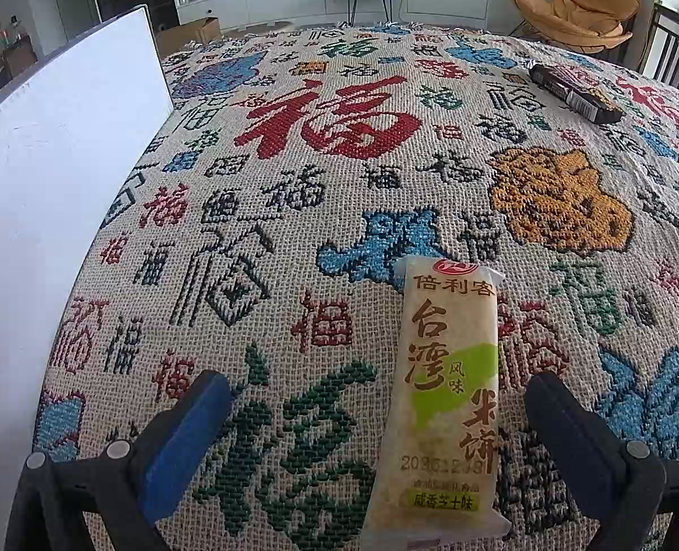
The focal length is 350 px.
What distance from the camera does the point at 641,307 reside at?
0.114 meters

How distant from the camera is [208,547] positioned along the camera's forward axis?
81 mm

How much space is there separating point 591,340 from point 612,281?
37 millimetres

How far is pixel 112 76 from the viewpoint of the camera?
0.531ft

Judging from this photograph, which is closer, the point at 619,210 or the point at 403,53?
the point at 619,210

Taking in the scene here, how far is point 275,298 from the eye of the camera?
135 mm

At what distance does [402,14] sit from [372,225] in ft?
8.560

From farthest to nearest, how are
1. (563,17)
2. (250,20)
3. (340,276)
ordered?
(250,20) → (563,17) → (340,276)

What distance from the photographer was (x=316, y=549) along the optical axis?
3.19 inches

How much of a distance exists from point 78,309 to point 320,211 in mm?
135

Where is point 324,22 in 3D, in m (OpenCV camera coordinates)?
(-0.162, -1.844, 2.067)

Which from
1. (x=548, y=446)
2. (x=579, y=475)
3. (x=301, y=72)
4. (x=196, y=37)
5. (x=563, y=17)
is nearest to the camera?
(x=579, y=475)

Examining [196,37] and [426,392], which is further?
[196,37]

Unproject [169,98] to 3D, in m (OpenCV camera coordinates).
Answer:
(-0.147, -0.147, 0.241)

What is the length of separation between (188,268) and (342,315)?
7.6cm

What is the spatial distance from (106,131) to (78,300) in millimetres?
104

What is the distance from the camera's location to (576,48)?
1.172 m

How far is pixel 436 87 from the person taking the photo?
238mm

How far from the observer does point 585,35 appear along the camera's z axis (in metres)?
1.060

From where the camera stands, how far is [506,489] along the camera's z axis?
0.085 m

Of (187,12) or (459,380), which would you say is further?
(187,12)

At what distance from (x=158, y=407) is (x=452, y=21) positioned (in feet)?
9.083

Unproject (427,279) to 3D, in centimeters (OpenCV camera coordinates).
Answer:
(2.9, 0.1, 11.5)
